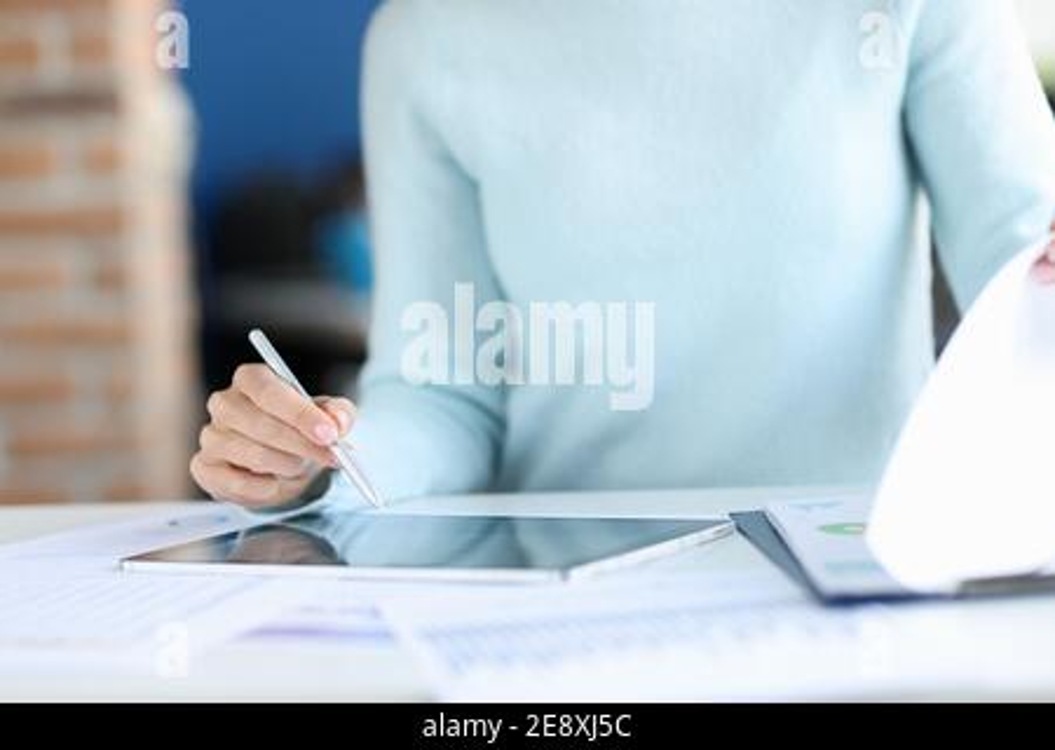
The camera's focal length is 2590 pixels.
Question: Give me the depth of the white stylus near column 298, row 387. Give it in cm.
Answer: Roughly 129.5 centimetres.

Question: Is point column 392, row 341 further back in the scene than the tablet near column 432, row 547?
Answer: Yes.

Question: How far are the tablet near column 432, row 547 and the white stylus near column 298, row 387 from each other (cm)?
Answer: Roughly 14.2 centimetres.

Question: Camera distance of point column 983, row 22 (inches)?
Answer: Roughly 58.6 inches.

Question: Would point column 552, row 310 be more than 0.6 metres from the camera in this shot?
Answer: Yes.

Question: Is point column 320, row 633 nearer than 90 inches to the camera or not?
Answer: Yes.

